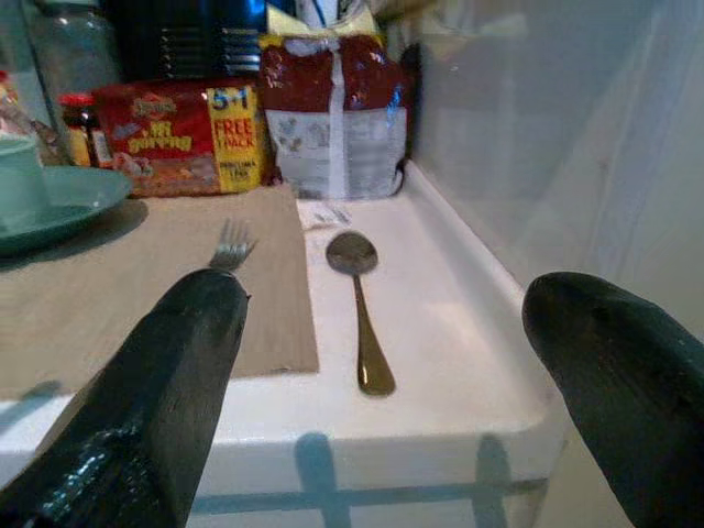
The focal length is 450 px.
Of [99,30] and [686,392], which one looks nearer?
[686,392]

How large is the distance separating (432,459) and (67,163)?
0.576 m

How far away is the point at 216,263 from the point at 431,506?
0.227 m

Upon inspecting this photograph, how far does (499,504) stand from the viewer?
0.770ft

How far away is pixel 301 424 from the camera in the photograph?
20.6cm

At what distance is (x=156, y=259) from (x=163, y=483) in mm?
330

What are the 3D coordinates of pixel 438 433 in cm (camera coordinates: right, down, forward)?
(4.1, 8.0, 20.3)

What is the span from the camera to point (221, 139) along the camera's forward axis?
0.497 m

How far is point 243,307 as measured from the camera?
103 mm

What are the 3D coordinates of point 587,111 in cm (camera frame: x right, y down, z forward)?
(9.6, -5.9, 17.6)

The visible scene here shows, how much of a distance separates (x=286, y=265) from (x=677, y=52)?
0.885 feet

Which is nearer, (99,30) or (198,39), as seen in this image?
(99,30)

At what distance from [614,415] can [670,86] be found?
0.122 metres

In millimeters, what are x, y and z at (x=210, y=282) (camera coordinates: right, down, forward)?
(-28, 5, 91)

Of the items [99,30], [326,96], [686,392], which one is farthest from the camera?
[99,30]

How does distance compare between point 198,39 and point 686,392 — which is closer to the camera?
point 686,392

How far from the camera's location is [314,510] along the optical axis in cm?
23.7

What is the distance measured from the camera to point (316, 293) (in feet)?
1.036

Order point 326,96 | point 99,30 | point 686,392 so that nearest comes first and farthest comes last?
point 686,392
point 326,96
point 99,30

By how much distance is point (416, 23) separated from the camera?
19.28 inches

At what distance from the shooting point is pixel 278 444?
0.653ft

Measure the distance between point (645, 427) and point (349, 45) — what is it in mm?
468

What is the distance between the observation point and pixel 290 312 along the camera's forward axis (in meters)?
0.288
